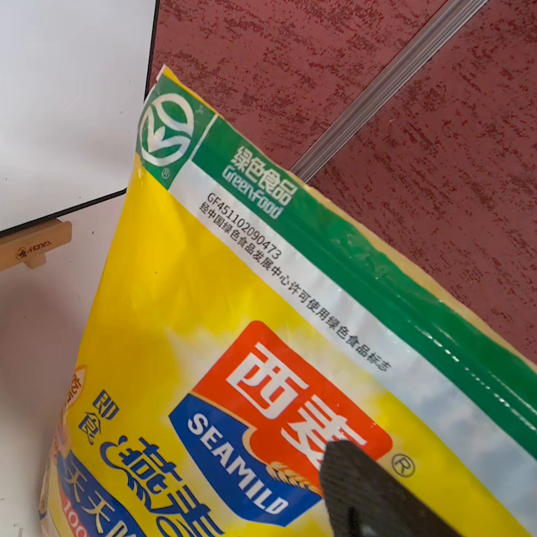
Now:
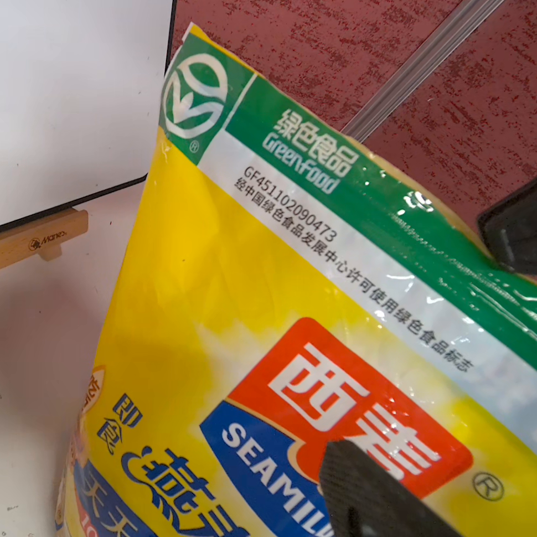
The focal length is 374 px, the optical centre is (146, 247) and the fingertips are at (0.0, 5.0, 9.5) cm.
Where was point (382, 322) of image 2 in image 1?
[316, 328]
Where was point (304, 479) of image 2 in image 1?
[255, 461]
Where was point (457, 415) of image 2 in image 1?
[379, 406]
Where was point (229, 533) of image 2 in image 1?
[193, 510]
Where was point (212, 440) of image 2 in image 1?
[179, 428]
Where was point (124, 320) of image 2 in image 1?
[103, 324]
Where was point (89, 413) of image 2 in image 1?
[71, 408]
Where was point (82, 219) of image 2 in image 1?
[66, 229]
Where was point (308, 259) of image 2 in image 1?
[257, 273]
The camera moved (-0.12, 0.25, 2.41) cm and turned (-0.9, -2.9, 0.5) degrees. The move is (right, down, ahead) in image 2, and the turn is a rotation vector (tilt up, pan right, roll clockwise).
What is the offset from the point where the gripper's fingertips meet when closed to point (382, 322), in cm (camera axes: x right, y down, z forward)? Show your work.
Same point in image 1: (316, 328)
Lens distortion: small
Without the rotation = (316, 328) rotated by (0.9, 2.9, -0.5) degrees = (339, 322)
Shift in x = 339 - 382 = -43 px
Pixels from centre = 339 - 146 = 193 px
Depth = (focal length * move right - pixels from centre * move ahead) / shift = (374 * (-0.12) - 193 * 2.41) / (-43) = (-44.88 - 465.13) / (-43) = -510.01 / (-43) = 11.9 cm
Right of the camera ~ 7.5 cm
Down from the camera ~ 2.2 cm
From the fingertips = (right, down, depth) - fingertips = (7.5, 2.2, 11.9) - (0.0, 5.0, 9.5) = (7.5, -2.8, 2.4) cm
If I closed now, would that point be between the fingertips? no
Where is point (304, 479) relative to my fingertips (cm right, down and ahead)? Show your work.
Same point in image 1: (255, 461)
Lens distortion: small, but non-square pixels can throw off triangulation
Estimated depth ~ 13.1 cm
Right of the camera ~ 5.6 cm
Down from the camera ~ 7.6 cm
From the fingertips = (right, down, depth) - fingertips = (5.6, 7.6, 13.1) - (0.0, 5.0, 9.5) = (5.6, 2.6, 3.6) cm
If I closed now, would that point be between the fingertips? no
